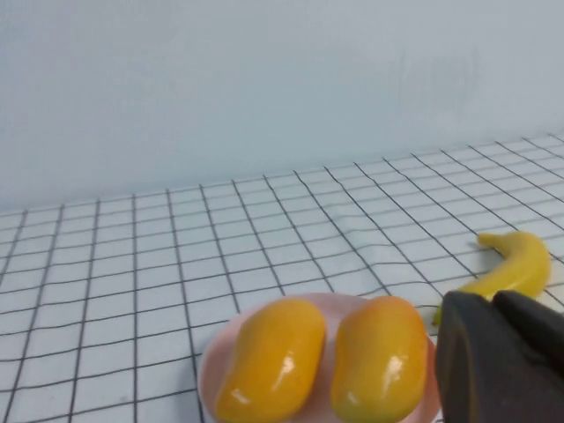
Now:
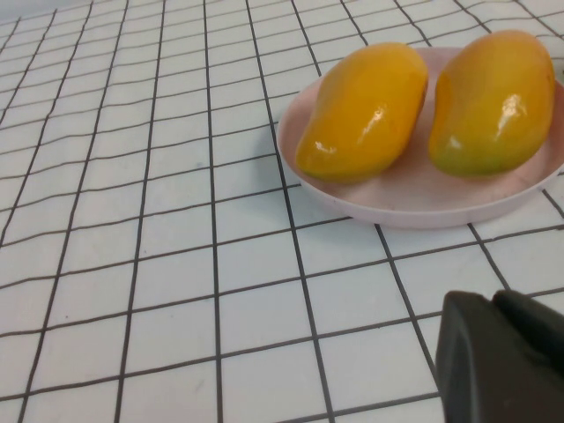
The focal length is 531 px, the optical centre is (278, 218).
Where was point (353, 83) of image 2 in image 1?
[266, 339]
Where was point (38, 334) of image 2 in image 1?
out of view
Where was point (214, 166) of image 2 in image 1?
[138, 400]
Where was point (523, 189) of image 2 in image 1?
out of view
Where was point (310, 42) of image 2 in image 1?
[228, 271]
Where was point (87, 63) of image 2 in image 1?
[19, 279]
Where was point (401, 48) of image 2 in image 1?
[304, 306]
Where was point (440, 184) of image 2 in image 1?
out of view
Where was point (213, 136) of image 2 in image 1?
[138, 366]
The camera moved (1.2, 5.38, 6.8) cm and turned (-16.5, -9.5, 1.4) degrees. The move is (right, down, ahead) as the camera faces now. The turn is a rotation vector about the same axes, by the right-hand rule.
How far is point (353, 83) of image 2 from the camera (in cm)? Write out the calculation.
In image 1: (266, 339)
Lens distortion: small
With the camera's turn undone = (266, 339) rotated by (16.5, 9.5, -1.4) degrees = (355, 183)
Disparity in y = 183 - 83 = 100 px
Pixels from centre = 183 - 218 = -35 px
Depth = (focal length × move down - pixels from centre × move ahead) / disparity = (531 × 5.38 - (-35) × 6.8) / 100 = (2856.78 - (-238)) / 100 = 3094.78 / 100 = 30.9 cm
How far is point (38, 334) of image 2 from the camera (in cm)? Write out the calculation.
In image 1: out of view, so can't triangulate
Estimated depth ≈ 29.0 cm
